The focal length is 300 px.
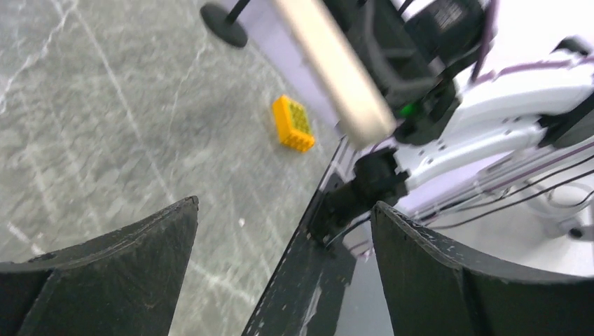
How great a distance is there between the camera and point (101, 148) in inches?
11.98

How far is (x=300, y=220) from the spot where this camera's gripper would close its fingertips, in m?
0.33

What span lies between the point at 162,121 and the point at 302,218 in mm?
250

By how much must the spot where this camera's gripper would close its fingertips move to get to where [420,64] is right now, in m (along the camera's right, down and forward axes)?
(0.084, -0.083, 0.038)

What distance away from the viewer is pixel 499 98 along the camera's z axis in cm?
33.7

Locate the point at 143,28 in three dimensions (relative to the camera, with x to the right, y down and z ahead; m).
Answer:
(-0.229, -0.212, 0.449)

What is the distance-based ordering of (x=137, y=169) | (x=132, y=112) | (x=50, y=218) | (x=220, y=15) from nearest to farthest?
(x=50, y=218) → (x=137, y=169) → (x=132, y=112) → (x=220, y=15)

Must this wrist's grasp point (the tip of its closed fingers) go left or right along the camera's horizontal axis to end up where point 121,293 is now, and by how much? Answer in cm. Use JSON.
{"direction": "left", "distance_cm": 4.3}

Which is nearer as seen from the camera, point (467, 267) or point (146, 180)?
point (467, 267)

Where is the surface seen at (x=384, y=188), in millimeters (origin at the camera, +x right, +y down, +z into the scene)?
(130, 28, 448)

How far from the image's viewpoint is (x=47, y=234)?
0.24 metres

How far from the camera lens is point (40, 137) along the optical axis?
0.27 m

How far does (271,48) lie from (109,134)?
512 mm

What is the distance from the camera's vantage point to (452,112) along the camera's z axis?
320 mm

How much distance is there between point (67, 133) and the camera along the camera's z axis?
28.9 centimetres

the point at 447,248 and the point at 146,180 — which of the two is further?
the point at 146,180

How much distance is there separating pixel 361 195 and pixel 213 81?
30.8 centimetres

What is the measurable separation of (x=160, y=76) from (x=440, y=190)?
688 millimetres

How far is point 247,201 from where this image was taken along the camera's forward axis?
414 mm

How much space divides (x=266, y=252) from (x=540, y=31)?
680mm

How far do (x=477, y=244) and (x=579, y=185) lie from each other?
354 mm

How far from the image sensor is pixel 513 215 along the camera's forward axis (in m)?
0.89

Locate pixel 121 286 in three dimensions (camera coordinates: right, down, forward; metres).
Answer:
(-0.049, 0.033, 0.085)

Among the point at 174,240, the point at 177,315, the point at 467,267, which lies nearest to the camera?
the point at 467,267

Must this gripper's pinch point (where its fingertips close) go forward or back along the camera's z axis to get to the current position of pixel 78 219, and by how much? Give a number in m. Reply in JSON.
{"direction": "forward", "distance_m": 0.109}

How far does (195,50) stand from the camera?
0.52 m

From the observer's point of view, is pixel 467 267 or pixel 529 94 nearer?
pixel 467 267
